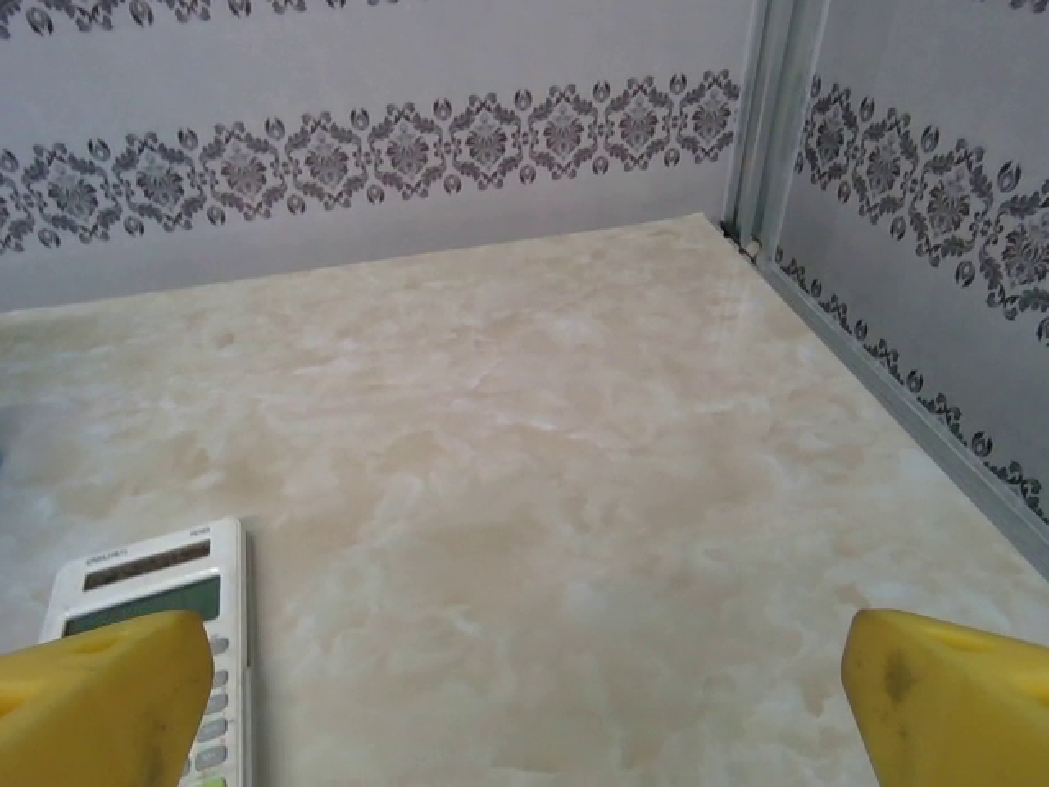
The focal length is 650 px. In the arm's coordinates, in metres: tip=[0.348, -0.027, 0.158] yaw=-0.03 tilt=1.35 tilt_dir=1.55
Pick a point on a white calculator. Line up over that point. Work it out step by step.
White calculator: pixel (190, 569)
Going straight down, the gripper lands: below the picture
Gap right in the picture ≈ -0.149 m
Gap up in the picture ≈ 0.117 m
Picture right, in the arm's axes = (cos(yaw), sin(yaw)) = (cos(-0.03), sin(-0.03)) = (1.000, -0.030)
Picture up, in the arm's axes = (-sin(yaw), cos(yaw)) = (0.030, 1.000)
Move = gap right × picture right + gap up × picture up = -0.149 × (1.000, -0.030) + 0.117 × (0.030, 1.000) = (-0.145, 0.121) m
Goal = tip + move = (0.348, -0.027) + (-0.145, 0.121) = (0.203, 0.094) m
Length of the move = √((-0.145)² + 0.121²) = 0.189 m
Lined up already (within 0.02 m)? 0.189 ≥ 0.02, so no
